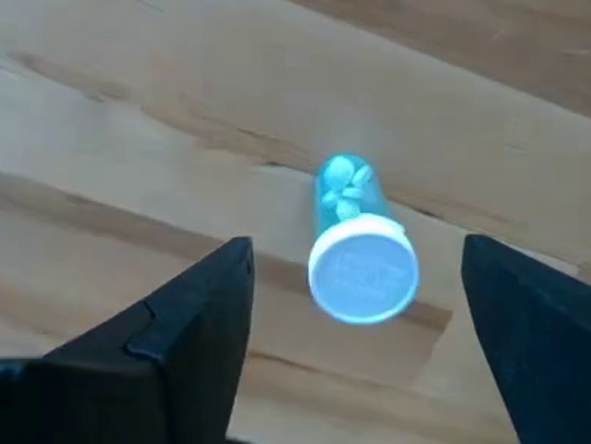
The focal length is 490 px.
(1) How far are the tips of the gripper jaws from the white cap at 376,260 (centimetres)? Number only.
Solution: 0.8
